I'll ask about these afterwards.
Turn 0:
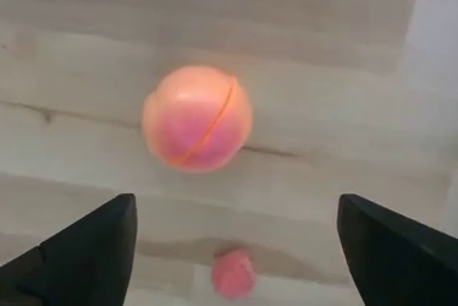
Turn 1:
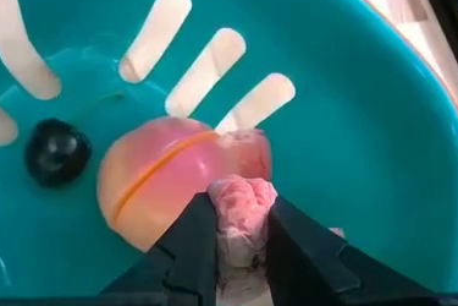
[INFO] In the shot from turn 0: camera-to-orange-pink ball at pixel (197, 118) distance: 0.175 m
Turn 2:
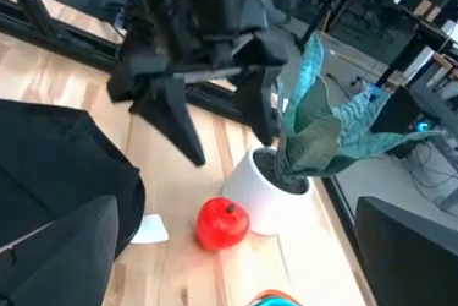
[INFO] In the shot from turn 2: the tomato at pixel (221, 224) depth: 0.418 m
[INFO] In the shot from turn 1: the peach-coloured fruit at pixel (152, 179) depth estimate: 0.122 m
